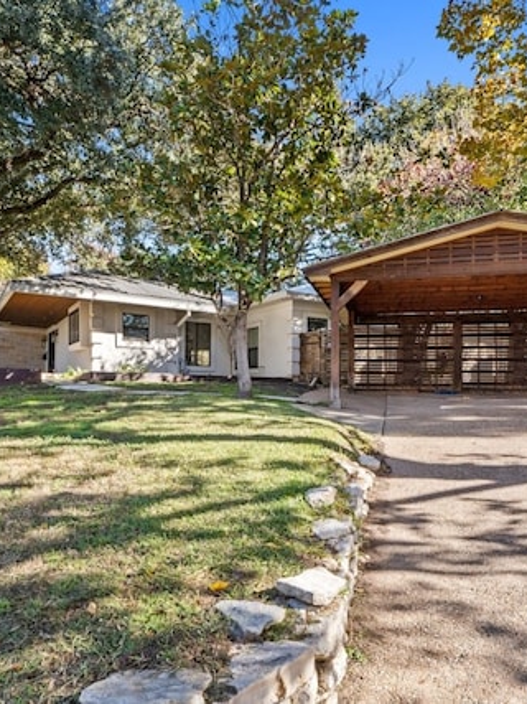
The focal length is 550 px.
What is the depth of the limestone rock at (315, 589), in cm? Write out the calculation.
Edges: (279, 578), (334, 599)
Physical size ≈ 24.9 cm
Size in pixels = √((334 - 279)² + (599 - 578)²) = 59 px
Distance from the camera = focal length × physical size / size in pixels = 550 × 24.9 / 59 = 232.1 cm
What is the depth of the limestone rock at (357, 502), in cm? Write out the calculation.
Edges: (354, 484), (363, 517)
Physical size ≈ 24.2 cm
Size in pixels = √((363 - 354)² + (517 - 484)²) = 34 px
Distance from the camera = focal length × physical size / size in pixels = 550 × 24.2 / 34 = 391.5 cm
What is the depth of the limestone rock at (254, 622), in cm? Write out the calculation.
Edges: (214, 609), (286, 612)
Physical size ≈ 26.6 cm
Size in pixels = √((286 - 214)² + (612 - 609)²) = 72 px
Distance from the camera = focal length × physical size / size in pixels = 550 × 26.6 / 72 = 203.2 cm
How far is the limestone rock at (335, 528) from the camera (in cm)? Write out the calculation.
Edges: (311, 532), (353, 526)
Physical size ≈ 23.4 cm
Size in pixels = √((353 - 311)² + (532 - 526)²) = 42 px
Distance from the camera = focal length × physical size / size in pixels = 550 × 23.4 / 42 = 306.4 cm
